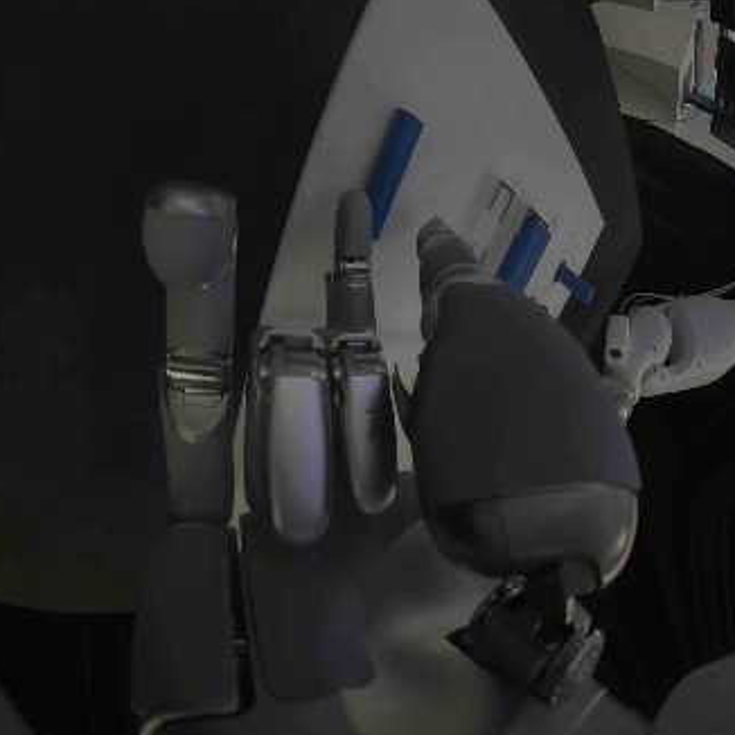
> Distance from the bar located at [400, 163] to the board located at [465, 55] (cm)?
~6.6 cm
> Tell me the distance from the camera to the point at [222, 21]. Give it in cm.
~7.1 cm
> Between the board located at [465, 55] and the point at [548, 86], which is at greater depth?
the point at [548, 86]
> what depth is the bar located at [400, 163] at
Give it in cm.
~12.0 cm
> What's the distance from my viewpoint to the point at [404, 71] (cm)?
~10.8 cm
